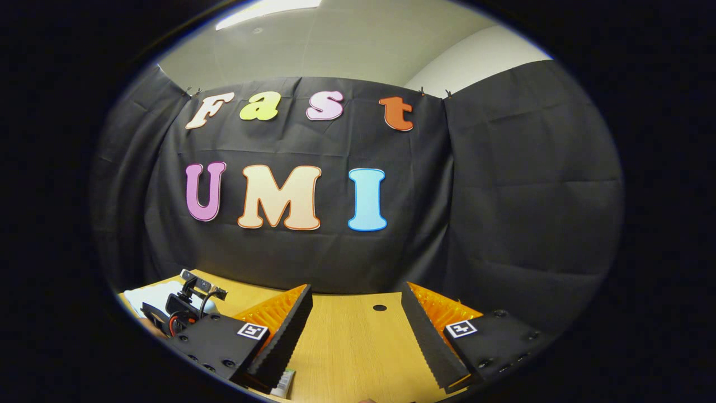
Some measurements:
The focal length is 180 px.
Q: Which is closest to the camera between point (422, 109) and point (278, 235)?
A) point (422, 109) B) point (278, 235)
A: B
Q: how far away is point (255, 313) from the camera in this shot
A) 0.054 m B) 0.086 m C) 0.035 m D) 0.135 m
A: B
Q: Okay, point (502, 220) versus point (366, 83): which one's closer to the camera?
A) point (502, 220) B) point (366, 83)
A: A
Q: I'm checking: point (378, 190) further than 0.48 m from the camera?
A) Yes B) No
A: A
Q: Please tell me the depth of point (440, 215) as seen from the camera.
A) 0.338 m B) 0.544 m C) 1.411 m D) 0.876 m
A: D
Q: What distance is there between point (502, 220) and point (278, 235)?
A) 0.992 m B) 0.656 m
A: A
